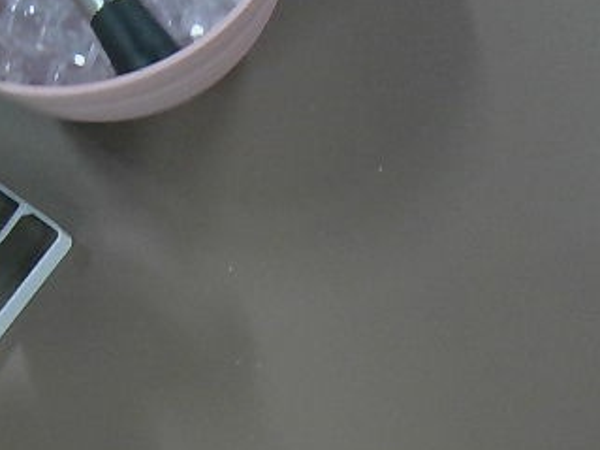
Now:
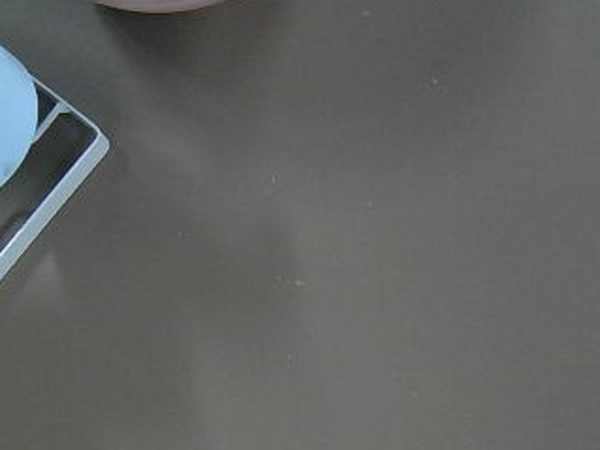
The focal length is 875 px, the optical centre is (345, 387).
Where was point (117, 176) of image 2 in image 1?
[80, 269]
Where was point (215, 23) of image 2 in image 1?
[169, 121]
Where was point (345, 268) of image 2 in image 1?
[299, 351]
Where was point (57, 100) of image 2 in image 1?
[19, 203]
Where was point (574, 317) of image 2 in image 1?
[520, 391]
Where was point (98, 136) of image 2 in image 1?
[60, 235]
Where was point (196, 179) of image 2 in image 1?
[155, 271]
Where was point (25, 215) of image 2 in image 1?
out of view
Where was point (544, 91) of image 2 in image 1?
[483, 175]
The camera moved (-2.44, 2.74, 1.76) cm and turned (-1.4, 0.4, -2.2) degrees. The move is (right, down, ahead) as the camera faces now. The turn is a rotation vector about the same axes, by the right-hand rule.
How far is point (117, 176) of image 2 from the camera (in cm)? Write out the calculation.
Same point in image 1: (80, 269)
Lens distortion: small
Corrected for the turn = (80, 269) rotated by (1.4, -0.4, 2.2) degrees = (77, 237)
Disparity in y = 237 - 176 = 61 px
Pixels from centre = 237 - 387 = -150 px
Depth = (focal length * move down - pixels from centre * move ahead) / disparity = (875 * 2.74 - (-150) * 1.76) / 61 = (2397.5 - (-264)) / 61 = 2661.5 / 61 = 43.6 cm
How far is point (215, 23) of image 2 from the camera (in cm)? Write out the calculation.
Same point in image 1: (169, 121)
Lens distortion: small
Corrected for the turn = (169, 121) rotated by (1.4, -0.4, 2.2) degrees = (172, 90)
Disparity in y = 90 - 23 = 67 px
Pixels from centre = 90 - 387 = -297 px
Depth = (focal length * move down - pixels from centre * move ahead) / disparity = (875 * 2.74 - (-297) * 1.76) / 67 = (2397.5 - (-522.72)) / 67 = 2920.22 / 67 = 43.6 cm
